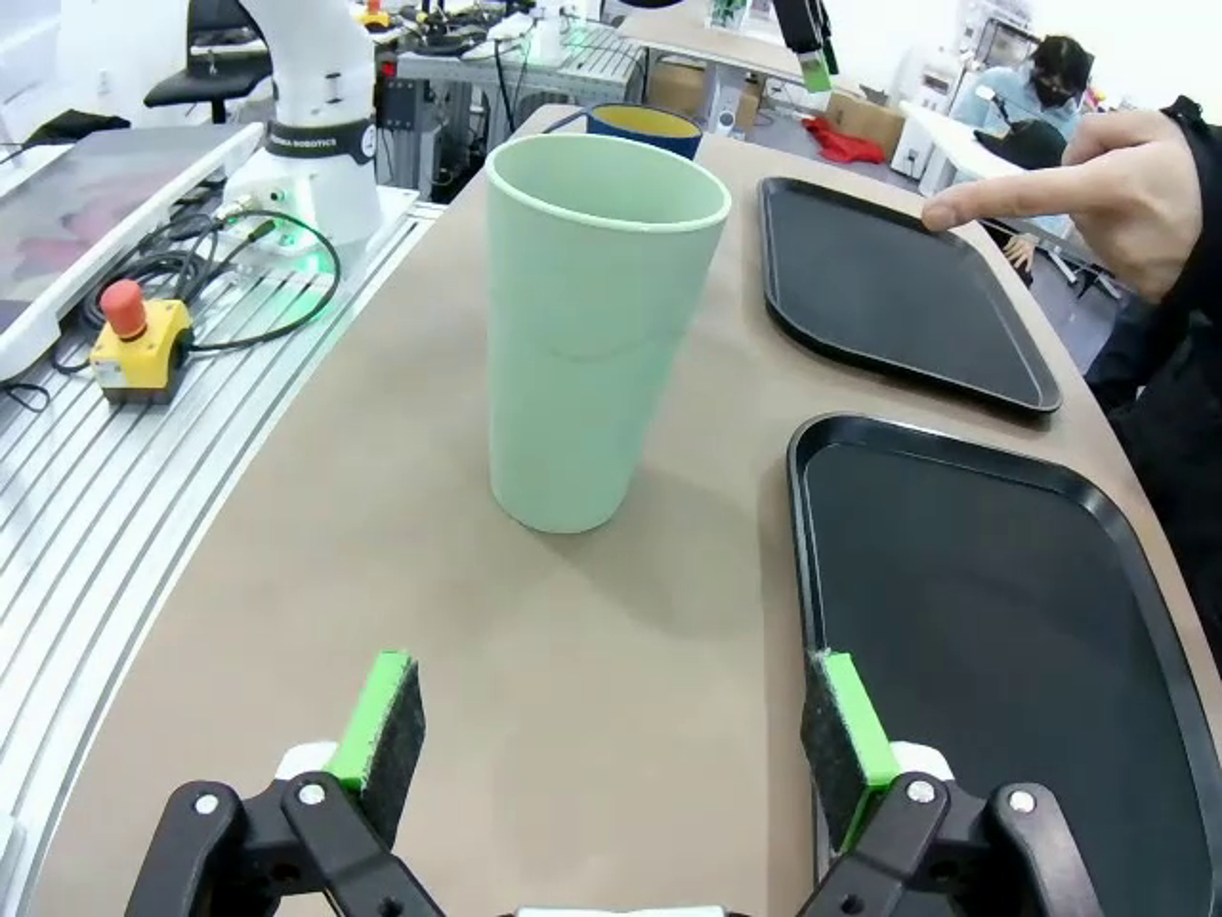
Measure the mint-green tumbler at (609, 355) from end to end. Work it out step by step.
Actual size ≈ 16.6 cm
Opposite edges: (607, 137), (611, 514)
Size in pixels = √((611 − 607)² + (514 − 137)²) = 377 px
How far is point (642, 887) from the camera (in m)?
0.21
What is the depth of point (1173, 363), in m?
0.49
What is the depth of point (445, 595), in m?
0.28
